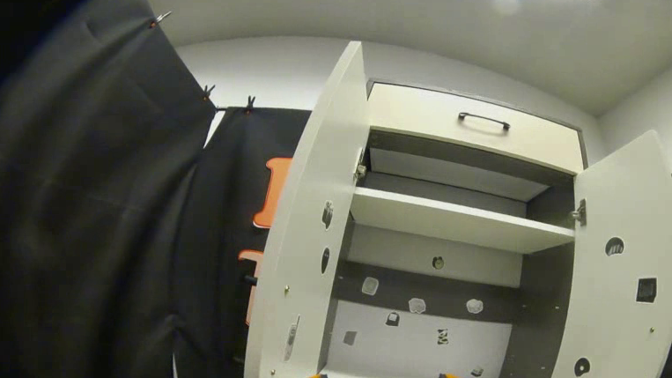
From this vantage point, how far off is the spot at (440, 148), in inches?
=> Around 22.7 inches.
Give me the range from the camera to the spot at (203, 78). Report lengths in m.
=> Close to 2.058 meters.
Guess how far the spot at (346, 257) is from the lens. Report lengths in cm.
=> The camera is 71.5 centimeters from the spot at (346, 257).
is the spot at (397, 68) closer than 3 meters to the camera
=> Yes
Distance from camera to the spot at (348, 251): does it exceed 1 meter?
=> No
